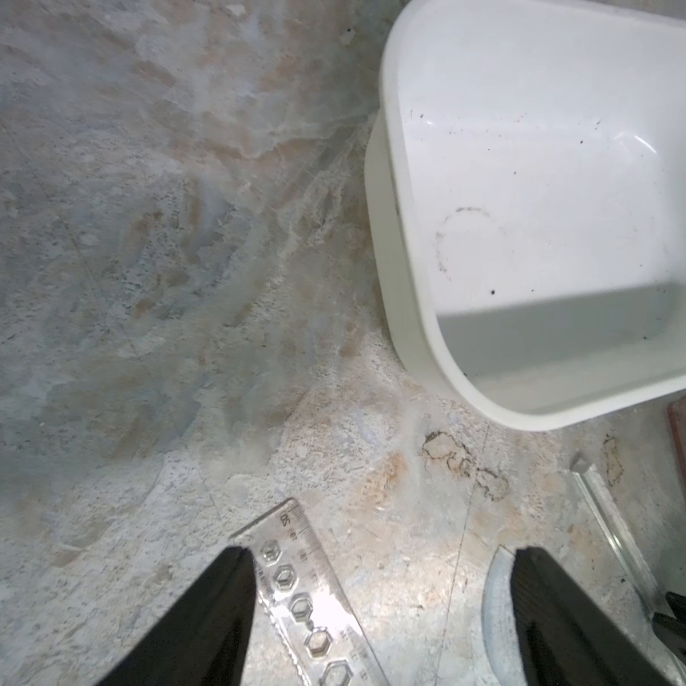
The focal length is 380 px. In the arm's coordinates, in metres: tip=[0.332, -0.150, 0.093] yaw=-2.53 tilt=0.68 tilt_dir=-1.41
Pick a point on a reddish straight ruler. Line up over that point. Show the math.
Reddish straight ruler: at (685, 418)
Where the gripper would land: (321, 492)
Offset right in the image ≈ 0.250 m
Offset up in the image ≈ 0.026 m
Image right, in the arm's axes = (cos(yaw), sin(yaw)) = (cos(-2.53), sin(-2.53)) = (-0.819, -0.574)
Image up, in the arm's axes = (-sin(yaw), cos(yaw)) = (0.574, -0.819)
Move = offset right · image right + offset up · image up = 0.250 · (-0.819, -0.574) + 0.026 · (0.574, -0.819) = (-0.190, -0.165) m
Goal = tip + move = (0.332, -0.150) + (-0.190, -0.165) = (0.142, -0.315) m
Length of the move = √((-0.190)² + (-0.165)²) = 0.252 m
Lined up to begin with (within 0.02 m)? 0.252 ≥ 0.02, so no
